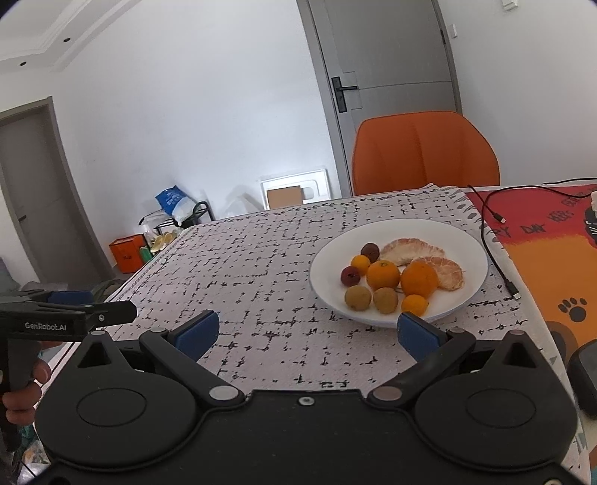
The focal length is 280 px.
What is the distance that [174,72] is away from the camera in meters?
1.549

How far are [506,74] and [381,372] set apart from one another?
4.104 feet

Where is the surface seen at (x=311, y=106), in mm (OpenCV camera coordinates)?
(30, -869, 1584)

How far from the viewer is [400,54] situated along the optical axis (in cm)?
131.2

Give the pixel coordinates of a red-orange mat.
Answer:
(552,253)

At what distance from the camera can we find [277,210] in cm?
64.0

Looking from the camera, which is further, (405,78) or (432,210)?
(405,78)

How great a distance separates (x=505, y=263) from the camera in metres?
0.274

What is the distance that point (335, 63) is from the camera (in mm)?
1411

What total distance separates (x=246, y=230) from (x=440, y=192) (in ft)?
1.351

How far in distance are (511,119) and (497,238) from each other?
983 mm

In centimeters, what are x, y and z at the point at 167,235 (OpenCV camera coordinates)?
(-112.6, -8.5, 205.9)

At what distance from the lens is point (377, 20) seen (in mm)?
1225

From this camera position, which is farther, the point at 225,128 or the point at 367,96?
the point at 225,128

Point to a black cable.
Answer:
(510, 287)

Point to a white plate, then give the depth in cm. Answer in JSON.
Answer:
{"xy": [473, 246], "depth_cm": 28.2}

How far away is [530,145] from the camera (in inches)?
30.30

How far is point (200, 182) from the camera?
6.404ft

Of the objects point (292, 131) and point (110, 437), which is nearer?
point (110, 437)

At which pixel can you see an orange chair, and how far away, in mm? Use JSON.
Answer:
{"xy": [425, 152], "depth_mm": 774}

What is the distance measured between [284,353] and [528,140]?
45.48 inches
